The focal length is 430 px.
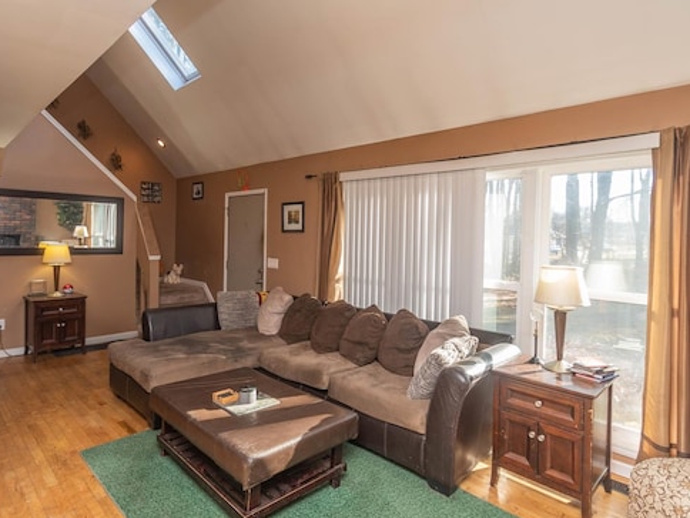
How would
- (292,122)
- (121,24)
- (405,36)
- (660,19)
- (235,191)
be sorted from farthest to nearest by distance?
(235,191), (292,122), (405,36), (660,19), (121,24)

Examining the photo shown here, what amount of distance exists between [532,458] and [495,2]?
2.65 m

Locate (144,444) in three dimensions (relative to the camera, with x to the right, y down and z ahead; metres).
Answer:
(-1.36, 1.26, 2.84)

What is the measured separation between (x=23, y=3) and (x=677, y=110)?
336 cm

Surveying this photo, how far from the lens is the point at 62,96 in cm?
620

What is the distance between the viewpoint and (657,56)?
248 cm

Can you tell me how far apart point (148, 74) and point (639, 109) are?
5045mm

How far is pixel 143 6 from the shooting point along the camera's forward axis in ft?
5.89

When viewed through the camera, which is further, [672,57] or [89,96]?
[89,96]

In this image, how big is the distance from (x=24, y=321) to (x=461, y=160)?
16.5 ft

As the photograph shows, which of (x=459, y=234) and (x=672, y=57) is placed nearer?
(x=672, y=57)

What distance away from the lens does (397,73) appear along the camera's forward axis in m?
3.36

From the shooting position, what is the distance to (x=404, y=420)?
2587mm

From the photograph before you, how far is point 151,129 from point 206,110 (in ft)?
6.38

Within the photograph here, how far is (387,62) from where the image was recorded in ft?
10.9

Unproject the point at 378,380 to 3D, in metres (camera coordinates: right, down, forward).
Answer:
(0.22, 0.83, 2.93)

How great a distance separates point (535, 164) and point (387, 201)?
52.2 inches

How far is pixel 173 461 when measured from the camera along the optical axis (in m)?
2.63

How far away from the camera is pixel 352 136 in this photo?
4.21 m

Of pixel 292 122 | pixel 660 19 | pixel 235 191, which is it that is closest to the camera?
pixel 660 19

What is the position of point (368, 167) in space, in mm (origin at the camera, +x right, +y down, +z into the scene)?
(223, -893, 4189)

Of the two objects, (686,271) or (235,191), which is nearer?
(686,271)

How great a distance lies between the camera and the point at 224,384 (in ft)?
9.25
